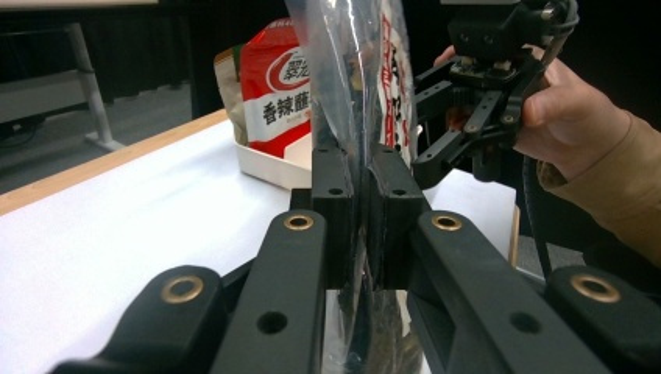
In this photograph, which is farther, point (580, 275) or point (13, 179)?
point (13, 179)

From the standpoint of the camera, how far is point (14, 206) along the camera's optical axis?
382mm

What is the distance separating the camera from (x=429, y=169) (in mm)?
208

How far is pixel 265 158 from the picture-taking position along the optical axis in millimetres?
440

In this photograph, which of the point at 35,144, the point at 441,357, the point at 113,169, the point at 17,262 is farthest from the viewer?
the point at 35,144

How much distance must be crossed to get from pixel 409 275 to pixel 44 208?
1.499ft

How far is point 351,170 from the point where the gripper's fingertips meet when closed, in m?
0.005

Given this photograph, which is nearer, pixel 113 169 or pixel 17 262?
pixel 17 262

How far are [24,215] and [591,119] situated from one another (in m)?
0.56

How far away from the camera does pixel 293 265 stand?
63 millimetres

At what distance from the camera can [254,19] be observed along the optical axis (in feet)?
4.65

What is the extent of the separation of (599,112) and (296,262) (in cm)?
30.2

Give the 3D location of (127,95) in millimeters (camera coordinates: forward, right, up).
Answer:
(2289, -1385, 624)

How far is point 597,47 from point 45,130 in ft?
7.98

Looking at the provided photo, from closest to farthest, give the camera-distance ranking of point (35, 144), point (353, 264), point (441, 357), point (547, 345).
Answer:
point (547, 345) → point (441, 357) → point (353, 264) → point (35, 144)

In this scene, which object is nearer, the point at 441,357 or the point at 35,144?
the point at 441,357

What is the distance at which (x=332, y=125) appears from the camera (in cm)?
11.1

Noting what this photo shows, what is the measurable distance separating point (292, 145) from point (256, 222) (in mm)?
118

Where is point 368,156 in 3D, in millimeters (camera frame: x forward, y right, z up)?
(103, 12, 9)

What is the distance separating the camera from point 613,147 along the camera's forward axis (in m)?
0.29

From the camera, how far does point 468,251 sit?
6.8 centimetres

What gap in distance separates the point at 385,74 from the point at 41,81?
1.96 m

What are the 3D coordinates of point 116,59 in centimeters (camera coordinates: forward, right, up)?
(212.6, -135.8, 80.8)

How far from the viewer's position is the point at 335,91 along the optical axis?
0.11m

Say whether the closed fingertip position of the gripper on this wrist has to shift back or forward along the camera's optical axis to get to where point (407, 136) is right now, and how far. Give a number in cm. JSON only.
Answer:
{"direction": "forward", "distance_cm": 3.3}

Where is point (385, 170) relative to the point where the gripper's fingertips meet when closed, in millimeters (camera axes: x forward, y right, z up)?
(-11, 11, 0)

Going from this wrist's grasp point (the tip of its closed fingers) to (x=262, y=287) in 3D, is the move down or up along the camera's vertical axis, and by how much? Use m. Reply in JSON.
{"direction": "down", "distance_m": 0.022}
